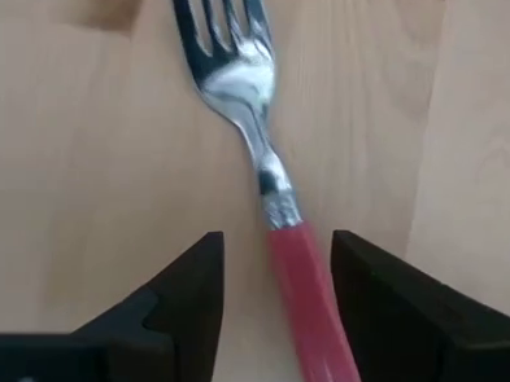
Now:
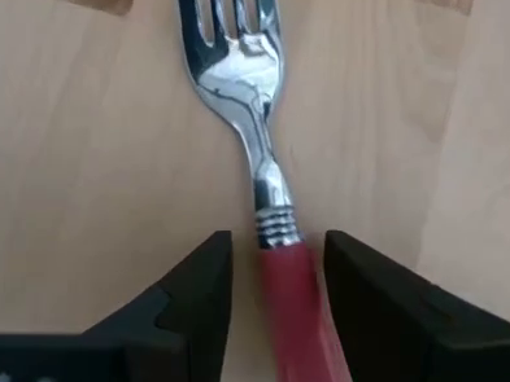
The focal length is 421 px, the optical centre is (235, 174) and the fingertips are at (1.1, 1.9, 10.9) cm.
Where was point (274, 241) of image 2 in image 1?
[279, 222]
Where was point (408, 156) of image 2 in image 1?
[395, 136]
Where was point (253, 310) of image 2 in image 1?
[264, 285]
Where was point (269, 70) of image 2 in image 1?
[264, 71]
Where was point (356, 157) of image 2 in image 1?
[348, 142]
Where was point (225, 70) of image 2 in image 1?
[224, 75]
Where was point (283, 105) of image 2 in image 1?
[279, 102]
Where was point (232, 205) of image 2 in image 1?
[239, 194]
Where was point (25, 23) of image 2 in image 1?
[45, 48]
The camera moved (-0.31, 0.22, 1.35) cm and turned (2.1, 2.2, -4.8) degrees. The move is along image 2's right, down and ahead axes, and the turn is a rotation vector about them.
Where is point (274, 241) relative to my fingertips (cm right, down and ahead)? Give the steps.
Same point in image 1: (279, 222)
Lens distortion: small
With the camera's turn undone = (279, 222) rotated by (-2.1, -2.2, 4.8) degrees = (258, 240)
Shift in x = 258 − 274 = -16 px
Pixels from centre = 258 − 235 = 23 px
Depth = (focal length × move right − pixels from centre × move ahead) / shift = (421 × (-0.31) − 23 × 1.35) / (-16) = (-130.51 − 31.05) / (-16) = -161.56 / (-16) = 10.1 cm
Right of the camera = (x − centre x) × depth / focal length = (274 − 235) × 10.1 / 421 = 0.9 cm
Down from the camera = (y − centre y) × depth / focal length = (241 − 174) × 10.1 / 421 = 1.6 cm
From the fingertips = (right, down, depth) − fingertips = (0.9, 1.6, 10.1) − (1.1, 1.9, 10.9) = (-0.2, -0.3, -0.8) cm
Between the fingers? yes
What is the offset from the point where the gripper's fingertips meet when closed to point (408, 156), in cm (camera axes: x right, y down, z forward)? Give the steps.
Same point in image 1: (395, 136)
Lens distortion: small
With the camera's turn undone = (395, 136) rotated by (-2.1, -2.2, 4.8) degrees = (378, 165)
Shift in x = 378 − 408 = -30 px
Pixels from centre = 378 − 235 = 143 px
Depth = (focal length × move right − pixels from centre × move ahead) / shift = (421 × (-0.31) − 143 × 1.35) / (-30) = (-130.51 − 193.05) / (-30) = -323.56 / (-30) = 10.8 cm
Right of the camera = (x − centre x) × depth / focal length = (408 − 235) × 10.8 / 421 = 4.4 cm
Down from the camera = (y − centre y) × depth / focal length = (156 − 174) × 10.8 / 421 = -0.5 cm
From the fingertips = (right, down, depth) − fingertips = (4.4, -0.5, 10.8) − (1.1, 1.9, 10.9) = (3.3, -2.4, -0.1) cm
Between the fingers? no
